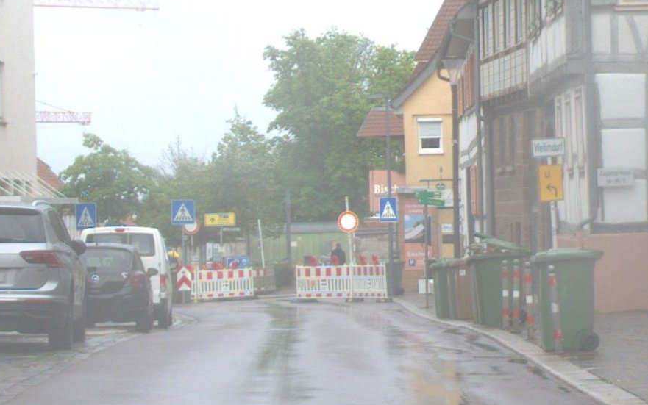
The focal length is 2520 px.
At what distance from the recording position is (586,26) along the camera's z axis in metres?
42.9

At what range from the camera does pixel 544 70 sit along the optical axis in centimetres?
5392

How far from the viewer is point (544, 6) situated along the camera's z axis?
5430cm

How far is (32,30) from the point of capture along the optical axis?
188ft

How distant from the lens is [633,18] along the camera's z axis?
4245cm

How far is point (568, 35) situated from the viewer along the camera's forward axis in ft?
154

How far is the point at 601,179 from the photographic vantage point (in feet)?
145

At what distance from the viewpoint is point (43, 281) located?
27.0 meters

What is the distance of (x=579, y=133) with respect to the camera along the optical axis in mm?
48386

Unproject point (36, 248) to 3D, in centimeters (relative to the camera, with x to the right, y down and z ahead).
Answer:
(-307, 48, 2692)
